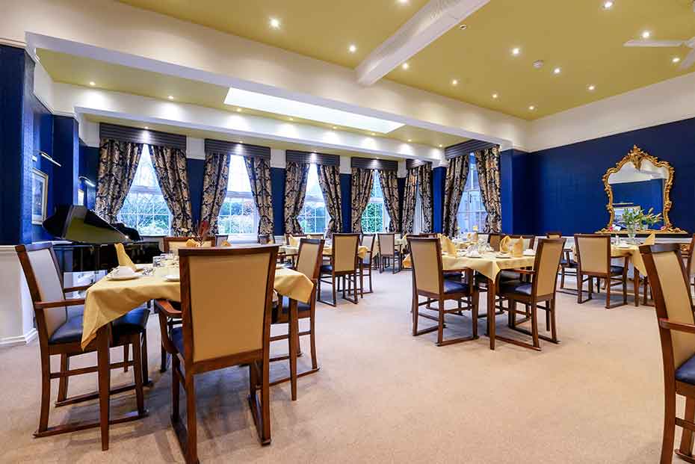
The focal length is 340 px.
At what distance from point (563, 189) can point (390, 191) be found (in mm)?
4817

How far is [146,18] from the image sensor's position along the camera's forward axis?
396cm

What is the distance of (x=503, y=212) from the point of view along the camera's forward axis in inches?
324

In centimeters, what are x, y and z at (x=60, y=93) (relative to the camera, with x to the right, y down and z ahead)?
(-460, -223, 539)

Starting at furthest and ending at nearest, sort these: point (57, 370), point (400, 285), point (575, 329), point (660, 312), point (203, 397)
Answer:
point (400, 285)
point (575, 329)
point (57, 370)
point (203, 397)
point (660, 312)

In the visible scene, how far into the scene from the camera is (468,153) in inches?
362

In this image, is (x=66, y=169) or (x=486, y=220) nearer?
(x=66, y=169)

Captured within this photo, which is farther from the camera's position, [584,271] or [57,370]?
[584,271]

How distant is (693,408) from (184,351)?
2.40 meters

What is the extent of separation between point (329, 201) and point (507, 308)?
676cm

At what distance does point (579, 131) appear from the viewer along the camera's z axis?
7.34 meters

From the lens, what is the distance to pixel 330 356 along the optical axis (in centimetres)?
291

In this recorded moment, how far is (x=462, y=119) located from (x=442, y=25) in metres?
3.39

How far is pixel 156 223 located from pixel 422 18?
23.1 feet

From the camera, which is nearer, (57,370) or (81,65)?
(57,370)

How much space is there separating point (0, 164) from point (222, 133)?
462 cm

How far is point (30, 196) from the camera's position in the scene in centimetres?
360

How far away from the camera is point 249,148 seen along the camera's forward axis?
867cm

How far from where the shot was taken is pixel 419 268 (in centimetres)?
340

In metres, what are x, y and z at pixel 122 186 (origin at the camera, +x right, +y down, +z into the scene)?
(-4.82, -0.98, 7.20)

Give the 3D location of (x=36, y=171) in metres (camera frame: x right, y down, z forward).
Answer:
(-3.94, -0.77, 4.27)

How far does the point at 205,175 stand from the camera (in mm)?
8141

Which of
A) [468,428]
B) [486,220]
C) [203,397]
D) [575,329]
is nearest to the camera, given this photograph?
[468,428]
